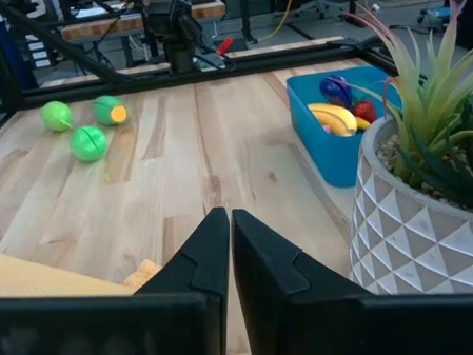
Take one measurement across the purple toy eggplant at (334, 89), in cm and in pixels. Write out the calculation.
True size ≈ 4.4 cm
Opposite edges: (319, 84), (351, 95)
Size in the image = sqrt((351 - 319)^2 + (95 - 84)^2) = 34 px
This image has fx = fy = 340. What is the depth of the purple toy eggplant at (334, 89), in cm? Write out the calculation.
Distance = focal length * true size / size in the image = 340 * 4.4 / 34 = 44.0 cm
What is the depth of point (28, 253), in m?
0.345
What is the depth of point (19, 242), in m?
0.360
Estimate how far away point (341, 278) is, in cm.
6.5
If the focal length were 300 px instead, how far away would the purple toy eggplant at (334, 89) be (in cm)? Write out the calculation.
Distance = focal length * true size / size in the image = 300 * 4.4 / 34 = 38.8 cm
